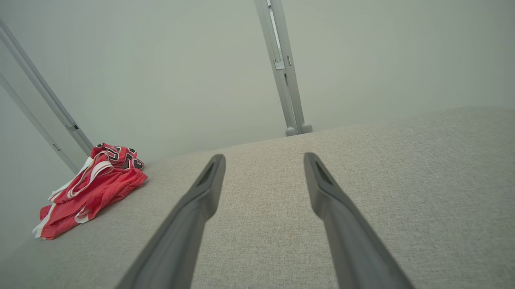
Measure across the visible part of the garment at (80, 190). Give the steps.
Real span ≈ 26.5 cm
Edge pixels: (40, 218), (136, 154)
Span in pixels = √((136 - 40)² + (218 - 154)²) = 115 px
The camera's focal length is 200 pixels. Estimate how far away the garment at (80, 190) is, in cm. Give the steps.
Depth = focal length × real span / span in pixels = 200 × 26.5 / 115 = 46.1 cm
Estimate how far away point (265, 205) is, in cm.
28.4
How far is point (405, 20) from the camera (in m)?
0.481
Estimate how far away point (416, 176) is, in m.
0.259
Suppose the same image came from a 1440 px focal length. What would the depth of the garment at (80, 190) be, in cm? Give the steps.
Depth = focal length × real span / span in pixels = 1440 × 26.5 / 115 = 331.8 cm
